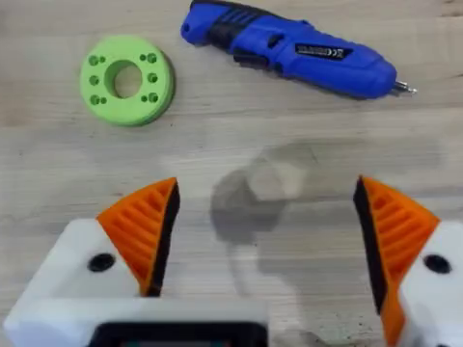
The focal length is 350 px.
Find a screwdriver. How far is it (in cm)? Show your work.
Pixel: (272, 42)
Edge pixels: (186, 18), (395, 77)
Apparent size = √((395 - 186)² + (77 - 18)²) = 217 px
True size ≈ 20.1 cm
Depth = focal length · true size / apparent size = 350 · 20.1 / 217 = 32.4 cm
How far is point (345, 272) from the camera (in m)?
0.36
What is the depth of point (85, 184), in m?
0.36
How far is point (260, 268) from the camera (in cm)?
35.9
